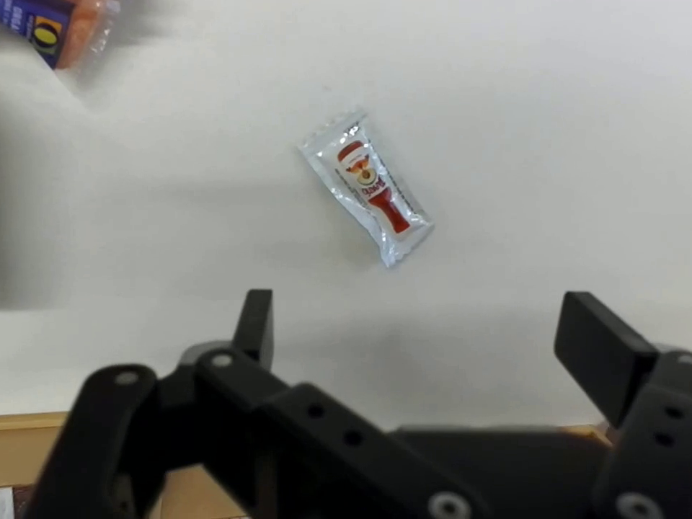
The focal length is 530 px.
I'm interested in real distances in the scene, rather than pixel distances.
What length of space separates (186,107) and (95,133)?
4.6cm

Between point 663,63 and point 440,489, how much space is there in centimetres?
32.3

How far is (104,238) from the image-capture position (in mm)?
274

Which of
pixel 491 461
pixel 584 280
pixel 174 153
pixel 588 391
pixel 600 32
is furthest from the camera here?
pixel 584 280

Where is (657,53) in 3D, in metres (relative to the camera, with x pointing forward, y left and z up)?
(0.308, -0.173, 0.115)

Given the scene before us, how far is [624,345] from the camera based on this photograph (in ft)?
0.428

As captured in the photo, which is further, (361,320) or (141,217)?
(361,320)

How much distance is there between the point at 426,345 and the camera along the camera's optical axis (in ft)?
1.174

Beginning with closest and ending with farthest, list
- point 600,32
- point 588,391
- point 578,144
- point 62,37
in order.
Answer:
point 588,391 < point 62,37 < point 600,32 < point 578,144

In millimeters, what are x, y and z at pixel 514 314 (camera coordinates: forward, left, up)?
(365, -113, -37)

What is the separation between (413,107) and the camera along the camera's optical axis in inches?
11.26

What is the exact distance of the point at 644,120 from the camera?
1.067ft

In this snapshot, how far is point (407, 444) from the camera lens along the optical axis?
0.090 metres

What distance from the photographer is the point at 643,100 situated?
1.045 ft

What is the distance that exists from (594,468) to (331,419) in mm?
41

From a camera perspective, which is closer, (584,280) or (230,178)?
(230,178)

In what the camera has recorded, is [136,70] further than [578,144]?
No

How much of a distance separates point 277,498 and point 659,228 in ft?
1.149

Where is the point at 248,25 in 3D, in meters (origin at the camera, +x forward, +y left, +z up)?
(0.248, 0.046, 0.111)

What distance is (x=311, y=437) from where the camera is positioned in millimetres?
85

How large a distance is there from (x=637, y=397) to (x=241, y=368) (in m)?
0.077

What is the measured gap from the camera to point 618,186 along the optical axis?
0.341 metres

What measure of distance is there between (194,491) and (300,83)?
0.810 feet
